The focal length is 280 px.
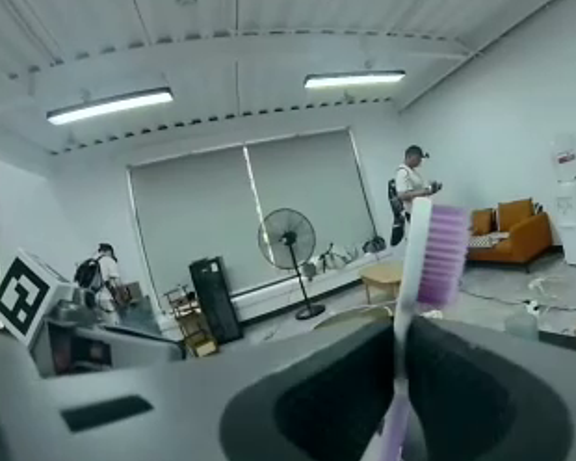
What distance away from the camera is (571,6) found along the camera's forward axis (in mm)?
1131

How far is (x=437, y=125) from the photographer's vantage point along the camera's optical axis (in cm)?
357.6

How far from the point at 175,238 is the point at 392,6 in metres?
3.945

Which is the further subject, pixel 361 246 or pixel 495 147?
pixel 361 246

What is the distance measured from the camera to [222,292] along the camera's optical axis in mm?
3667

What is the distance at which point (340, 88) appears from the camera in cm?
360.2

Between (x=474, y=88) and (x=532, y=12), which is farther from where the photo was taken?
(x=474, y=88)

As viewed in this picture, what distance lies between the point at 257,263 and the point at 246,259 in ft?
0.546

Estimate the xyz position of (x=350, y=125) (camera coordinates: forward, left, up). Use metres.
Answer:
(4.318, -0.943, 1.713)

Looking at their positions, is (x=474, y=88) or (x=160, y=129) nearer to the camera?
(x=474, y=88)

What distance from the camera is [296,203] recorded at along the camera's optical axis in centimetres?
433.7

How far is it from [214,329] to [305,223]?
68.91 inches

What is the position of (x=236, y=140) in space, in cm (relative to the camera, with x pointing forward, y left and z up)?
(415.9, 79.0, 128.3)

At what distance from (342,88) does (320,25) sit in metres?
1.582

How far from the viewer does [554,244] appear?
7.120 feet

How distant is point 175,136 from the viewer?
4039 mm

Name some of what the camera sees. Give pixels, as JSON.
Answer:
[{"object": "toothbrush", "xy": [435, 255]}]

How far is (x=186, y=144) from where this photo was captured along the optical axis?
13.437ft
